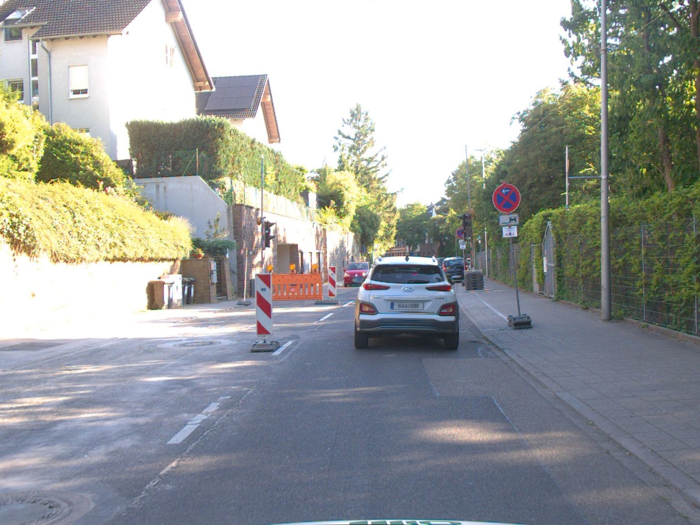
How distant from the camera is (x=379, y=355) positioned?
1118cm

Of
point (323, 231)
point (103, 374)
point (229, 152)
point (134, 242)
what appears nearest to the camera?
point (103, 374)

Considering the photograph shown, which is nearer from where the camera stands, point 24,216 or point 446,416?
point 446,416

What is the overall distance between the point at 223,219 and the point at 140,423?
80.3 feet

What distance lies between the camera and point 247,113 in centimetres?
5208

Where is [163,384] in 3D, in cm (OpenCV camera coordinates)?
(-234, 146, 895)

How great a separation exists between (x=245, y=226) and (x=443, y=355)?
20814 millimetres

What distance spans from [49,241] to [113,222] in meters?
4.26

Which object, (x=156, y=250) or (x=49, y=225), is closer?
(x=49, y=225)

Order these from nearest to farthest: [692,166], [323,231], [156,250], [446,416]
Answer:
[446,416] < [692,166] < [156,250] < [323,231]

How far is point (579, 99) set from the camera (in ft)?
96.0

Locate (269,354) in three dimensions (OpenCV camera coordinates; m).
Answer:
(-1.32, 1.45, 11.71)

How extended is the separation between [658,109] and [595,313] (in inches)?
184

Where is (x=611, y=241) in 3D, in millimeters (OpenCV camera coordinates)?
(5698, -444, 15247)

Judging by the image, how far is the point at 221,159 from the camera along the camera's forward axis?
31852mm

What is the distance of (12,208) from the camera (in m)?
15.1

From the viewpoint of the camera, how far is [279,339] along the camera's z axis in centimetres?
1381

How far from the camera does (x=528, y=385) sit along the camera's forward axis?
8481mm

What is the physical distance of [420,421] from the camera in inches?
259

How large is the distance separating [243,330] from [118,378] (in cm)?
640

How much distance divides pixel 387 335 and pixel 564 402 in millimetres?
4667

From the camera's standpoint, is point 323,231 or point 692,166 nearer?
point 692,166

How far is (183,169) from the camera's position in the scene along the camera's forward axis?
32087 millimetres
